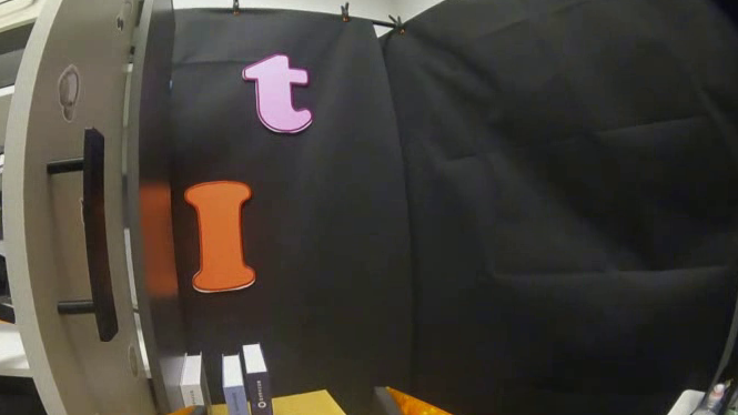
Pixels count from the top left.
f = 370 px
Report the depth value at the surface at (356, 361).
986 mm
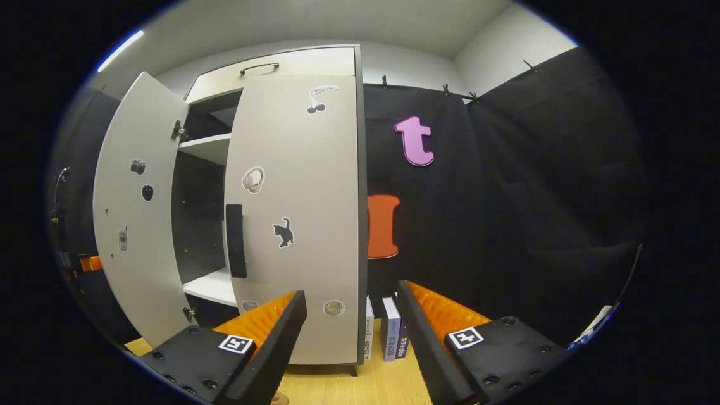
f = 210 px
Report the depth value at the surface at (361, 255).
388 mm
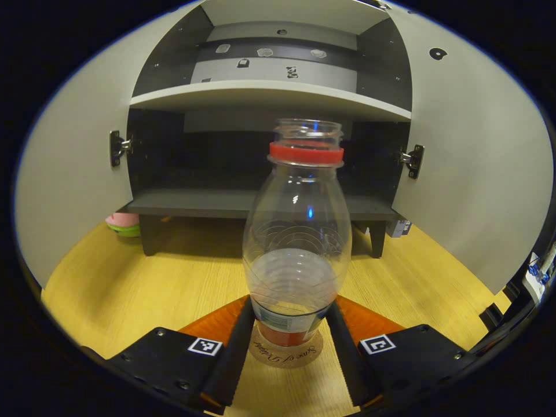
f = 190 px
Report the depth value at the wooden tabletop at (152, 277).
238 mm
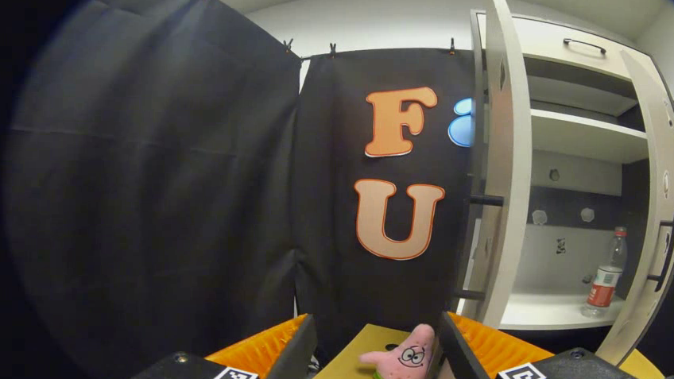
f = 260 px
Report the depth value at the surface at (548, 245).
497 mm
